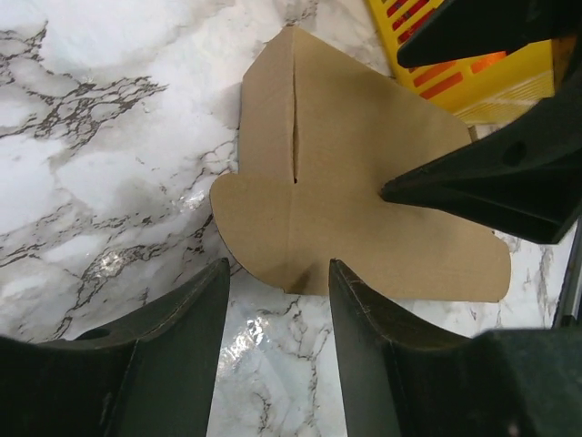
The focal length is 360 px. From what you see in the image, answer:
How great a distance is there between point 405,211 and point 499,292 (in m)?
0.115

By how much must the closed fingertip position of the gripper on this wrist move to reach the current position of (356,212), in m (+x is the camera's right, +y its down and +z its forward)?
(0.038, -0.024, 0.029)

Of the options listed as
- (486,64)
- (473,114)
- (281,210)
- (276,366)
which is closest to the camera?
(281,210)

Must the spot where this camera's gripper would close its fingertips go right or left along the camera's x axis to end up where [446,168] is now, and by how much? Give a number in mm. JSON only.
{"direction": "right", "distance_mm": 70}

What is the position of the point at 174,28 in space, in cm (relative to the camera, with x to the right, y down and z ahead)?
(-7.1, -11.5, 21.0)

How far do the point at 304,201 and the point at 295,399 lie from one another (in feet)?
0.355

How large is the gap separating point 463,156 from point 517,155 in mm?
24

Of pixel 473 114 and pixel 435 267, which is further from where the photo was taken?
pixel 473 114

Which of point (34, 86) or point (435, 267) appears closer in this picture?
point (34, 86)

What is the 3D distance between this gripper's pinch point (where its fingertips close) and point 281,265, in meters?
0.002

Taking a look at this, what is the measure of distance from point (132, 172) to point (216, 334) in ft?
0.316

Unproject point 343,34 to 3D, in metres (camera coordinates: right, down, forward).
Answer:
(0.044, -0.166, 0.311)

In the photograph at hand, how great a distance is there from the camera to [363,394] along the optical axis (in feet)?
0.252

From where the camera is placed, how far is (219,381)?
17.0cm

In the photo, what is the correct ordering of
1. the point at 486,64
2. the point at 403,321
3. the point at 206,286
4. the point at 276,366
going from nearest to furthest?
the point at 403,321, the point at 206,286, the point at 276,366, the point at 486,64

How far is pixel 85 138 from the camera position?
16.5cm

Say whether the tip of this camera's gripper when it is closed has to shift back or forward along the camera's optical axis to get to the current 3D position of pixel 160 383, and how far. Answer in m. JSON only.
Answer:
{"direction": "back", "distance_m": 0.076}

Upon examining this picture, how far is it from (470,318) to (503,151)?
0.749 ft

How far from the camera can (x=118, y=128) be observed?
175 millimetres

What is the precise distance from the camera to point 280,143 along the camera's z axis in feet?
0.561

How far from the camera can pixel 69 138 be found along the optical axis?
6.33 inches

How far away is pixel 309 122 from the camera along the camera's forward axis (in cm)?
17.4

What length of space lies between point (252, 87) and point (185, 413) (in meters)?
0.172

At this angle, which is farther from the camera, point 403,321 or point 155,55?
point 155,55

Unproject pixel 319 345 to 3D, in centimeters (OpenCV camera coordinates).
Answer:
(1.5, 7.2, 20.9)

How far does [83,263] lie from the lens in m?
0.151

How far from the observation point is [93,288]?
5.92 inches
